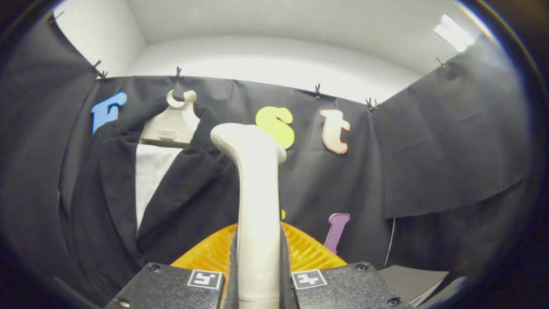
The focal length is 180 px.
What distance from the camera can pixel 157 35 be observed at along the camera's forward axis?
1271mm

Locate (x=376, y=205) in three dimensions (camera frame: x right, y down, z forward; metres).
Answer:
(0.566, 0.320, 0.855)

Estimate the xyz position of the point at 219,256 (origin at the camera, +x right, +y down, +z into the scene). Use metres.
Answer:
(-0.031, 0.068, 0.085)

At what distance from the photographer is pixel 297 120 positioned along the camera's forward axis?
924mm

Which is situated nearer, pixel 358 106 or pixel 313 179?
pixel 313 179

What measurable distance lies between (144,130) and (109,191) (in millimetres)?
159

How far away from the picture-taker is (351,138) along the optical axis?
95.8 centimetres

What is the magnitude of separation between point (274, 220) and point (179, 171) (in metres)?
0.193

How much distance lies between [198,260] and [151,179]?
0.731ft

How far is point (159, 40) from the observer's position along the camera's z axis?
135.2 centimetres

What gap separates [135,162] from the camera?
24.3 centimetres

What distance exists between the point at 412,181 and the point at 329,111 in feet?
2.100

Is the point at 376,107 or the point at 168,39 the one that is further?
the point at 168,39

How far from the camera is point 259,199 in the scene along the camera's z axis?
124 mm

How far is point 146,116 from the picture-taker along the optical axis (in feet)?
0.973

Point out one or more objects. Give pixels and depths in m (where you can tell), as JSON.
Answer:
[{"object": "white shirt", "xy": [150, 175], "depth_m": 0.240}, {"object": "dark jacket", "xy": [110, 210]}, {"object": "garment steamer", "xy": [257, 199], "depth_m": 0.124}, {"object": "thin white cord", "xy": [390, 241]}, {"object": "orange ribbed basket", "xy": [307, 249]}, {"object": "white hanger", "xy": [174, 121]}]

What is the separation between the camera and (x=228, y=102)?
2.934 feet

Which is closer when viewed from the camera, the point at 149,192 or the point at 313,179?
the point at 149,192
